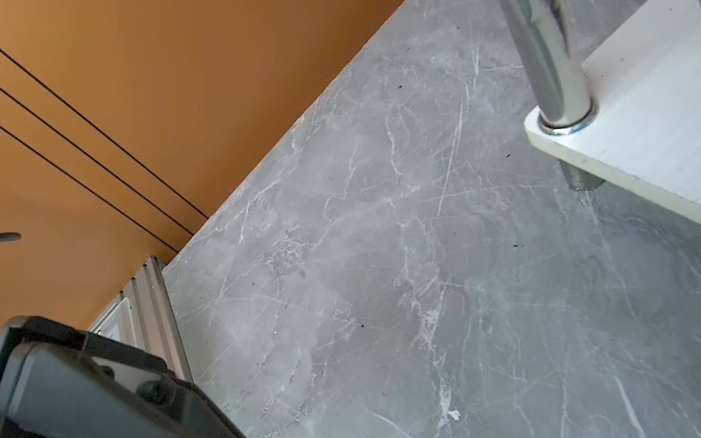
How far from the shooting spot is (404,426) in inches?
13.15

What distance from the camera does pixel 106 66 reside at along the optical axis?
0.480 m

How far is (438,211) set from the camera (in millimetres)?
420

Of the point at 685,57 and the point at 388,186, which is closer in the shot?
the point at 685,57

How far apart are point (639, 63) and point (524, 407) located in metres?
0.207

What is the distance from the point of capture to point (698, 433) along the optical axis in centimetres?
27.3

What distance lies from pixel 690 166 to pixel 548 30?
95mm

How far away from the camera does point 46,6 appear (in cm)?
42.2

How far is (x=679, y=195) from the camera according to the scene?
27.3 centimetres

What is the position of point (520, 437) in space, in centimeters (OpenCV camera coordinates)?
(9.8, 12.7, 30.2)

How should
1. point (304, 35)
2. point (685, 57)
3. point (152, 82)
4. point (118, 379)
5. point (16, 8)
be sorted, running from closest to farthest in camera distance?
point (118, 379)
point (685, 57)
point (16, 8)
point (152, 82)
point (304, 35)

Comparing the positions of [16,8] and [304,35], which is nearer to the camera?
[16,8]

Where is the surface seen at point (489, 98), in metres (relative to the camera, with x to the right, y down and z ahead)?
(0.118, -0.103, 0.459)

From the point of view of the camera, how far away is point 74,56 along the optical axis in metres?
0.456

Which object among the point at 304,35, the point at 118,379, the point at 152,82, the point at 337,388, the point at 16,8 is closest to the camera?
the point at 118,379

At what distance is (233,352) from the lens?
44.7 cm

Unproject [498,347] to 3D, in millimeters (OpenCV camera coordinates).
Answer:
(95, 84, 336)

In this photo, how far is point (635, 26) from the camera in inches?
13.39

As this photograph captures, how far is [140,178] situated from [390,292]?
1.246ft

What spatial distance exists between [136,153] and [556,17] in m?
0.477

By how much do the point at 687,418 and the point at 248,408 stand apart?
0.985 feet

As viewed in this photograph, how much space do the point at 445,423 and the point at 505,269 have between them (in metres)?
0.114

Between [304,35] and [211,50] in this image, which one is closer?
[211,50]
